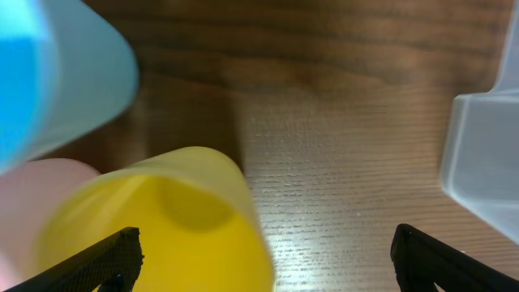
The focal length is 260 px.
So if I just push forward from here, do I pass within 2 centimeters of the cup seen at (177, 195)? (yes/no) -> no
How far back from the lens is the cup seen at (177, 195)? -> around 16.1 centimeters
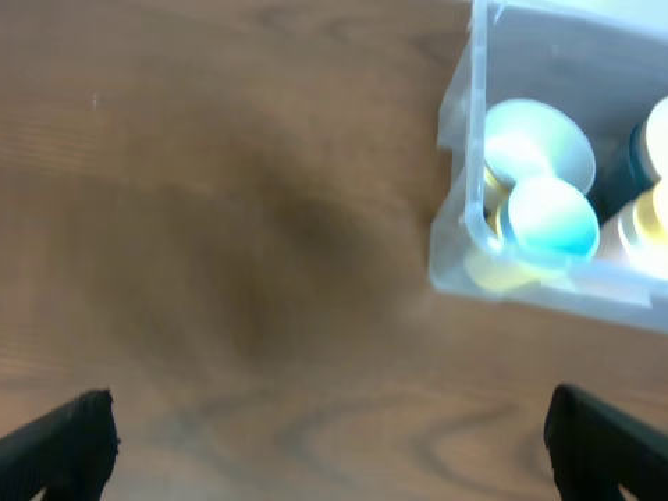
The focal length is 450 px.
How far back from the lens is the cup seen at (543, 221)? -> around 36.0 centimeters
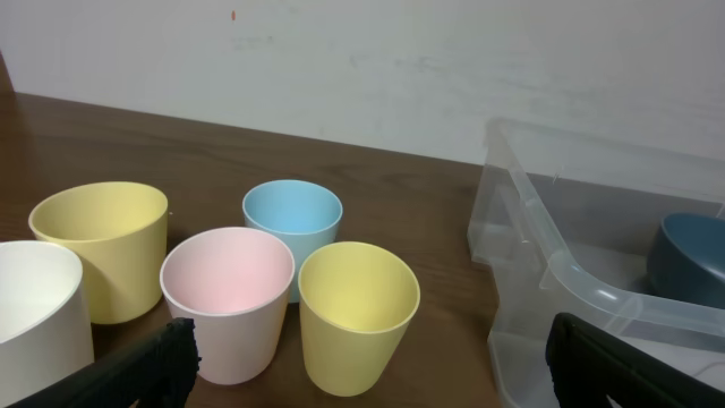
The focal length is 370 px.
How far back from the lens is the blue bowl seen at (685, 258)? -> around 33.2 centimeters
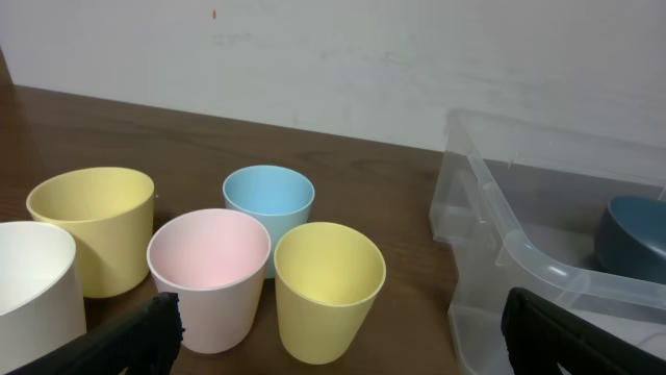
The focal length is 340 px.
How far back from the lens is the blue bowl seen at (630, 238)? -> around 33.2 centimeters
